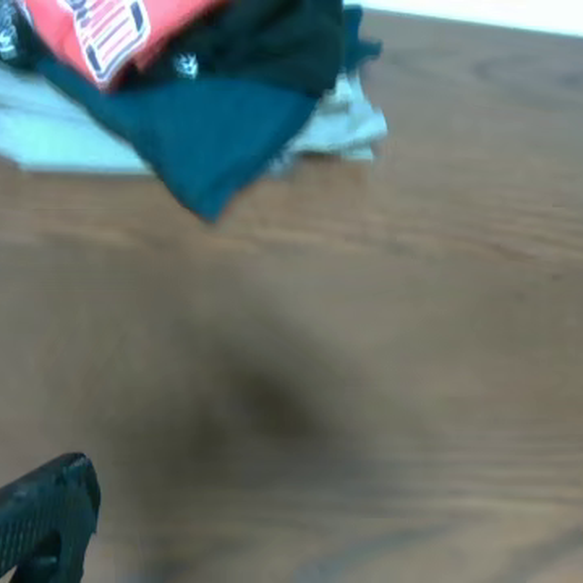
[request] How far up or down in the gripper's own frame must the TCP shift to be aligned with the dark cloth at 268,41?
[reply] up by 6.9 centimeters
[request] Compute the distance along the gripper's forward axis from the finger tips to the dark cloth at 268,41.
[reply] 31.2 centimeters
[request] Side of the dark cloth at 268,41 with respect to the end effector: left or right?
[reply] left
